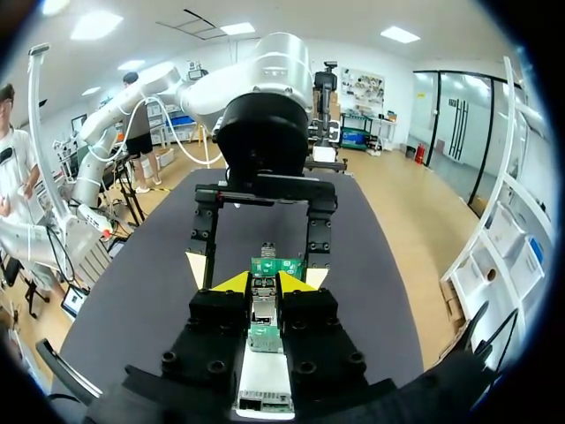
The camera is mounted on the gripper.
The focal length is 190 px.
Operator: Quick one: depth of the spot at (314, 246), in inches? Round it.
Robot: The spot at (314, 246) appears at a camera distance of 6 in.
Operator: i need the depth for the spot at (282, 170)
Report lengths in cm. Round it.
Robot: The spot at (282, 170) has a depth from the camera of 16 cm.
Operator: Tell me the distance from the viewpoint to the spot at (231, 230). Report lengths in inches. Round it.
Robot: The z-distance from the camera to the spot at (231, 230) is 18 in.
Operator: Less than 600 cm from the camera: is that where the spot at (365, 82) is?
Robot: yes
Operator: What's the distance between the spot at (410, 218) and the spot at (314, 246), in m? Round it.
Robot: The distance from the spot at (410, 218) to the spot at (314, 246) is 2.03 m.
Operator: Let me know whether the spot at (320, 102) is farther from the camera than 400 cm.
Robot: no
